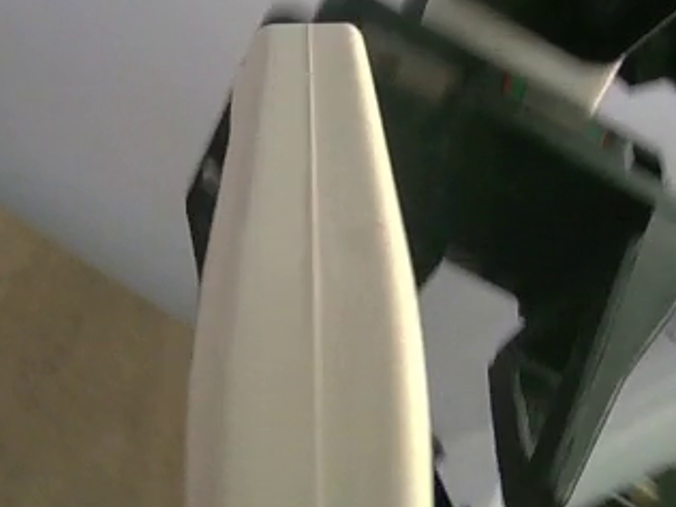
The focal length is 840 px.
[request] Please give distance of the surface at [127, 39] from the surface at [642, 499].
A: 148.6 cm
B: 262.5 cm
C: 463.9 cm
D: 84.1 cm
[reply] D
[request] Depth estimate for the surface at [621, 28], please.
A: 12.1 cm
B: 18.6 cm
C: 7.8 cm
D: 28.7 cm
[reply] B
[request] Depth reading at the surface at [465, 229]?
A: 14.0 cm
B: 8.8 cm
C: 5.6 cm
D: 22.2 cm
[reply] D
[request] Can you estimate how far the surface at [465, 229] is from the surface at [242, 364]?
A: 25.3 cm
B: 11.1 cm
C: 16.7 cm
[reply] C
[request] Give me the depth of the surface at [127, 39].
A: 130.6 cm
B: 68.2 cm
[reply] B
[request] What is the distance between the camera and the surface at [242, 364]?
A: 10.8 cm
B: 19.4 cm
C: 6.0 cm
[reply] C
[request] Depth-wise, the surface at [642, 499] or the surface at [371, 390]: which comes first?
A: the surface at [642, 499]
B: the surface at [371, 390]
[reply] B
